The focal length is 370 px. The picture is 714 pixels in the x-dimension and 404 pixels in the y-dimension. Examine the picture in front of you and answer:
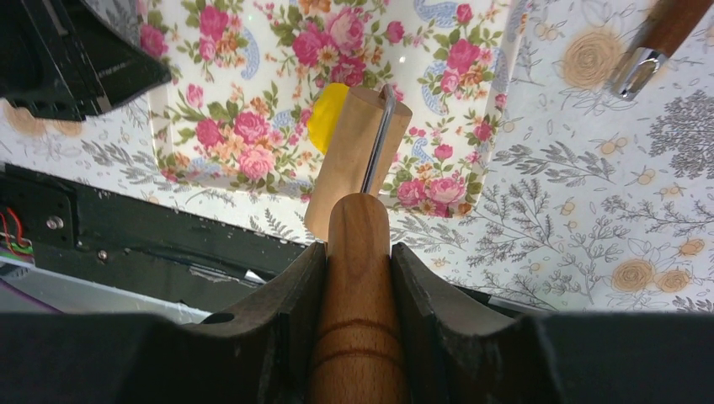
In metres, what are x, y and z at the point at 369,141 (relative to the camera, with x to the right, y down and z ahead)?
(0.005, -0.036, 0.201)

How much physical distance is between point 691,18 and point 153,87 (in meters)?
0.406

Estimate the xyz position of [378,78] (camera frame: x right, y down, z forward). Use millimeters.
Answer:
(15, -106, 301)

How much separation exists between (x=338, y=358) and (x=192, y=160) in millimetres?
304

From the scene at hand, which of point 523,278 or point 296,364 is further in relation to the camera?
point 523,278

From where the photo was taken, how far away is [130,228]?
38.3 centimetres

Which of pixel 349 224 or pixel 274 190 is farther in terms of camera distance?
pixel 274 190

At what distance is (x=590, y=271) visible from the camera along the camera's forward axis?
1.193 feet

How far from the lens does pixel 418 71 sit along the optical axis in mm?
297

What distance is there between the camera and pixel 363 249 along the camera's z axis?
0.129m

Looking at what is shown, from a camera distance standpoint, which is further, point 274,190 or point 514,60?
point 274,190

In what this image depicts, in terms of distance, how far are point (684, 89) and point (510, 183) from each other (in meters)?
0.150

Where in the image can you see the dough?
(325,118)

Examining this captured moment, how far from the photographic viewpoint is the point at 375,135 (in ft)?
0.654

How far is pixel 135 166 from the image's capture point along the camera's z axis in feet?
1.160

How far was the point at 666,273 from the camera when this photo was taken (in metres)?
0.359

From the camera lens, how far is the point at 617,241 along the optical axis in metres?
0.349

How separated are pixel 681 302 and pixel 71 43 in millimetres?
563

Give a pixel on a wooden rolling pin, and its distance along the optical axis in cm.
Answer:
[358, 151], 20.5 cm
